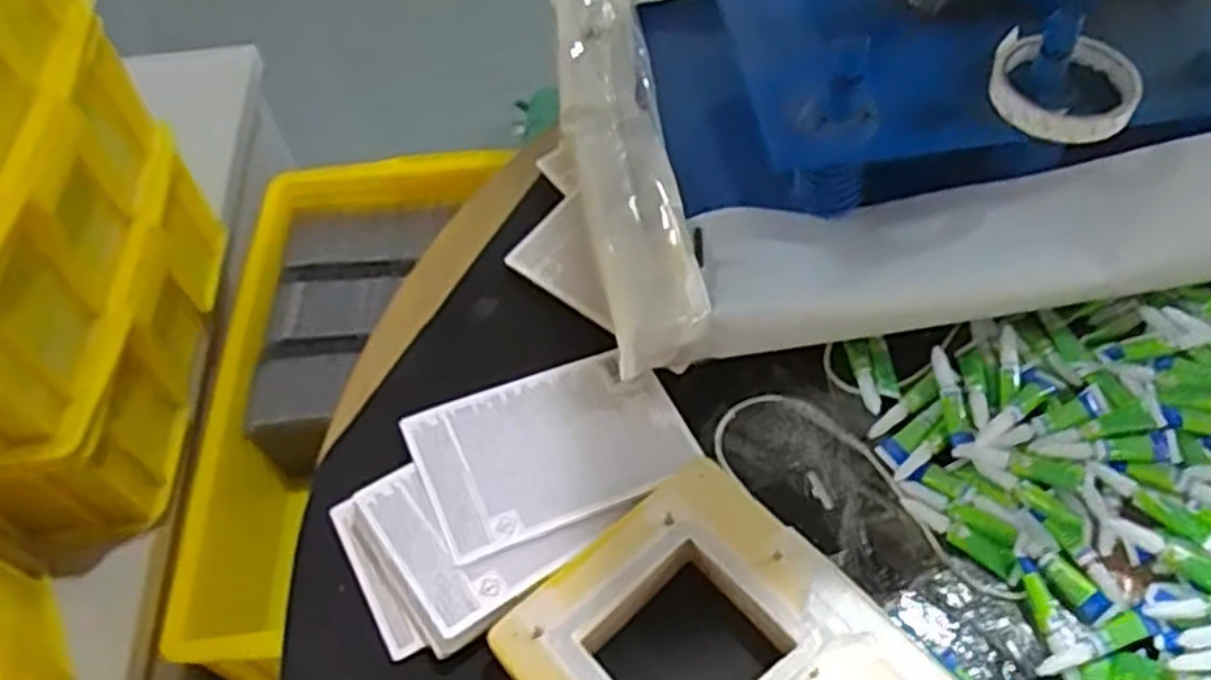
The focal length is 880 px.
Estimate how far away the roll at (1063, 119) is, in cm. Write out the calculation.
Opposite edges: (987, 87), (1143, 87)
Physical size ≈ 9.9 cm
Apparent size = 1143 - 987 = 156 px
Depth = focal length × physical size / apparent size = 880 × 9.9 / 156 = 55.8 cm
